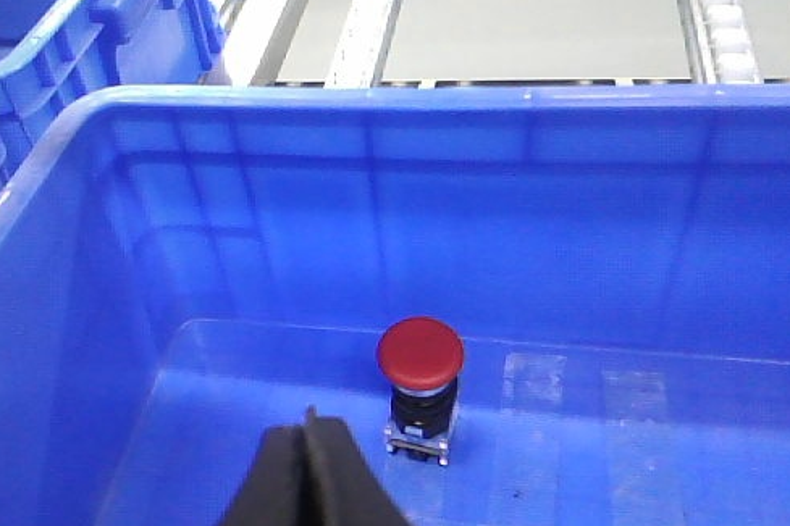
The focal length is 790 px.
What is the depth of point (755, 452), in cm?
37.1
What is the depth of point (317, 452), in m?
0.101
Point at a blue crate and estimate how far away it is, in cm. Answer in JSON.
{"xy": [189, 275], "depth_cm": 44.8}
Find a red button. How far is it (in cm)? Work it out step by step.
Location: (419, 349)
Endpoints: (377, 353), (464, 353)
Size in pixels = 464 - 377 = 87 px
Physical size ≈ 3.8 cm
Distance = focal length · physical size / size in pixels = 790 · 3.8 / 87 = 34.5 cm
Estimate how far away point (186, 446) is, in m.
0.418
